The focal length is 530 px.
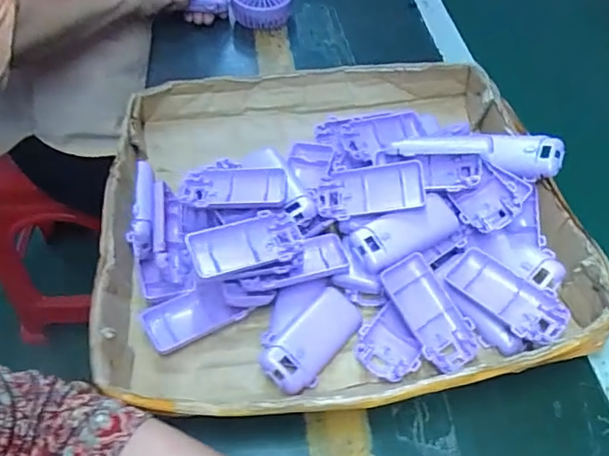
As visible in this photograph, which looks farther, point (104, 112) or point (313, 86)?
point (104, 112)

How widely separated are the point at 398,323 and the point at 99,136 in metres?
0.588

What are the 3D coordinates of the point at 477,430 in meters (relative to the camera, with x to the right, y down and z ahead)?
(0.133, 0.157, 0.412)

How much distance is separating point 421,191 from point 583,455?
9.34 inches

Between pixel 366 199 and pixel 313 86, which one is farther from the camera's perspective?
pixel 313 86

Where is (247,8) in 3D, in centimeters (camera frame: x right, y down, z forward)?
(-8.4, -32.0, 76.9)

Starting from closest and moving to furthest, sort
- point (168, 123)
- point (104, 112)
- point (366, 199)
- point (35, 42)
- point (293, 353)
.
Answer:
1. point (293, 353)
2. point (366, 199)
3. point (168, 123)
4. point (35, 42)
5. point (104, 112)

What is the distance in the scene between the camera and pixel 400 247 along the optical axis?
0.453 meters

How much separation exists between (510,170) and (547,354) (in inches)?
7.61

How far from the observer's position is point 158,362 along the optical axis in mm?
429

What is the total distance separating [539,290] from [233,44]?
553 millimetres

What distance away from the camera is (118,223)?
474 millimetres

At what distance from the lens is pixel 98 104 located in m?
0.787

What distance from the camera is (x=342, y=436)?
1.318 feet

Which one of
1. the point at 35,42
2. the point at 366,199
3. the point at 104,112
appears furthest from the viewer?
the point at 104,112

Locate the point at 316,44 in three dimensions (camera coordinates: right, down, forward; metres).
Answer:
(0.017, -0.266, 0.768)

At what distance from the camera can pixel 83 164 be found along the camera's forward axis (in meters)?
0.823

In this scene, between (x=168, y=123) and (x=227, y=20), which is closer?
(x=168, y=123)

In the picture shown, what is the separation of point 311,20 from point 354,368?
1.928 feet

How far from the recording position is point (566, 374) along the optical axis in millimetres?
443

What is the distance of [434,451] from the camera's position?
0.401m

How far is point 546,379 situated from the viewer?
17.34 inches

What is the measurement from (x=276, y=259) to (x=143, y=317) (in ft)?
0.397
